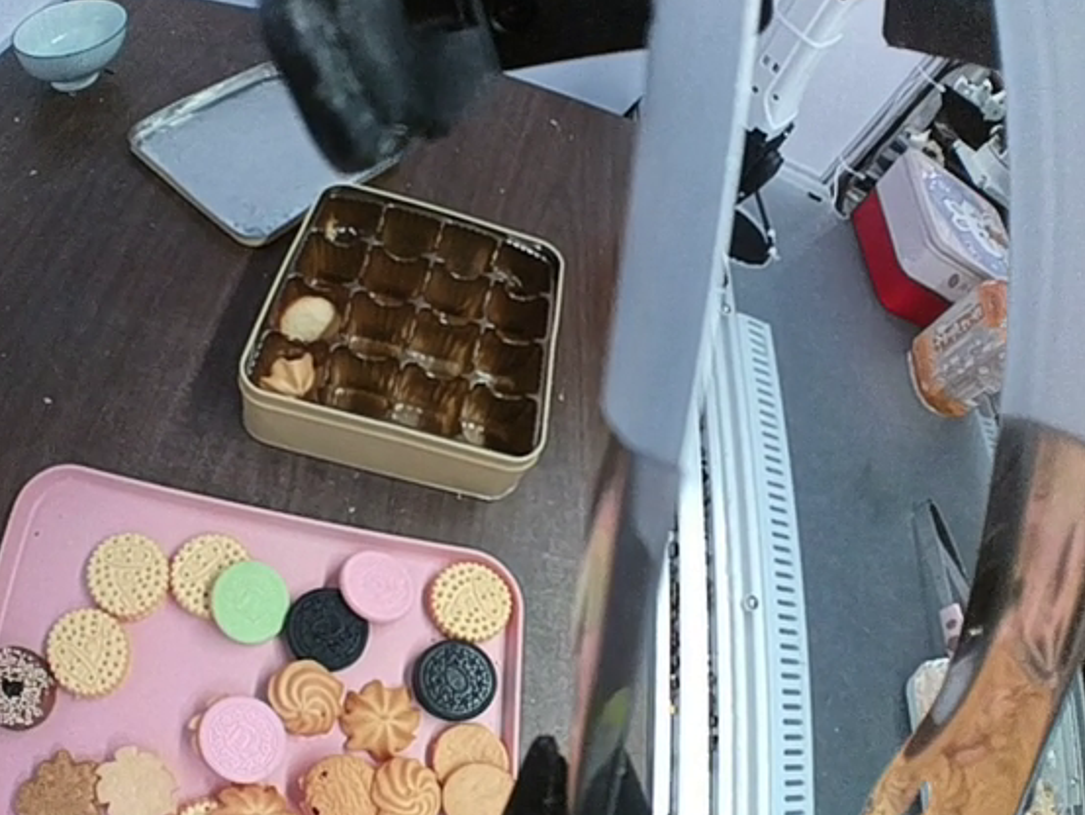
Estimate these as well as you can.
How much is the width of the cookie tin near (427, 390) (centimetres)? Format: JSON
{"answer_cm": 18.2}

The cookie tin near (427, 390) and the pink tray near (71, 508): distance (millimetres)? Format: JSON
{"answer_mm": 228}

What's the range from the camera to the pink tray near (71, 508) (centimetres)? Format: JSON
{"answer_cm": 30.2}

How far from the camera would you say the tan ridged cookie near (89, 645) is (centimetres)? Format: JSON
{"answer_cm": 26.7}

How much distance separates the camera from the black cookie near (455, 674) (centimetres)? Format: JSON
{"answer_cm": 33.9}

